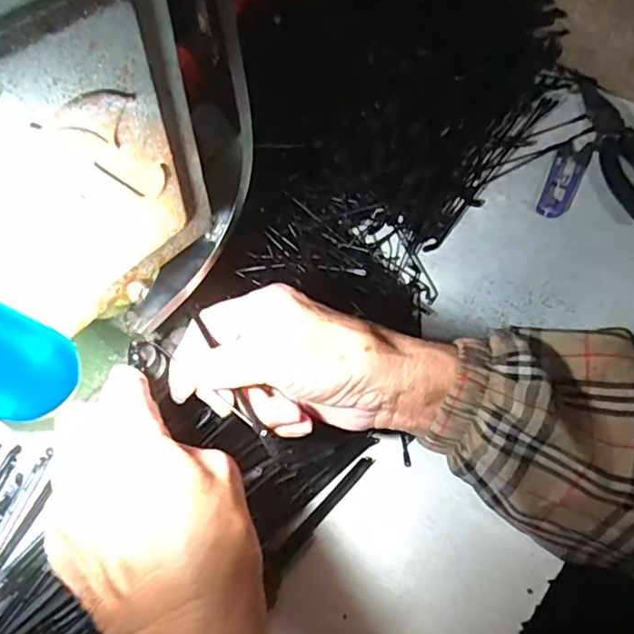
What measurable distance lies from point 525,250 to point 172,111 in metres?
0.32

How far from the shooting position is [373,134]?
43.7 centimetres

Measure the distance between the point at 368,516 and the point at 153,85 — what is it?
24.5 centimetres

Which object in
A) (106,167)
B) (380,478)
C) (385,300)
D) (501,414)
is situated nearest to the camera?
(106,167)

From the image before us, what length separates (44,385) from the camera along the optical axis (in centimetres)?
14.2

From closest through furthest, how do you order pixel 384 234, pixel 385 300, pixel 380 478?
pixel 380 478 → pixel 385 300 → pixel 384 234

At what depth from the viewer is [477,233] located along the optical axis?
448mm

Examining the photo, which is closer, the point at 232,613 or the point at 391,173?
the point at 232,613

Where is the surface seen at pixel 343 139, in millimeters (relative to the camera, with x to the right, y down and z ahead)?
(19, -134, 436)

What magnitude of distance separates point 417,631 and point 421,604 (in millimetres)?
13

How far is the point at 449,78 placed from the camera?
502 millimetres

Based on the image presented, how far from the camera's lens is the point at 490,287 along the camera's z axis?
0.42m

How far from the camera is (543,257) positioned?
434 mm

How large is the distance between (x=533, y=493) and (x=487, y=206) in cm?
25.6

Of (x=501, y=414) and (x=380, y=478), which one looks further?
(x=380, y=478)

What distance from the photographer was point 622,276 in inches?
16.63

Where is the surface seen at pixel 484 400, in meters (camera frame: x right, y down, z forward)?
(0.080, 0.040, 0.281)

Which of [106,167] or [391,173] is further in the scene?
[391,173]

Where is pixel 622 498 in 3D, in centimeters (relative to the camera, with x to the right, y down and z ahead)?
(13.5, 8.1, 26.4)

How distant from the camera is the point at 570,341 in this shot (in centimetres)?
29.3

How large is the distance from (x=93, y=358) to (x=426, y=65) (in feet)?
1.19

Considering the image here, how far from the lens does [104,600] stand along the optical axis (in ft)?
0.65

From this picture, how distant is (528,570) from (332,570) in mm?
101
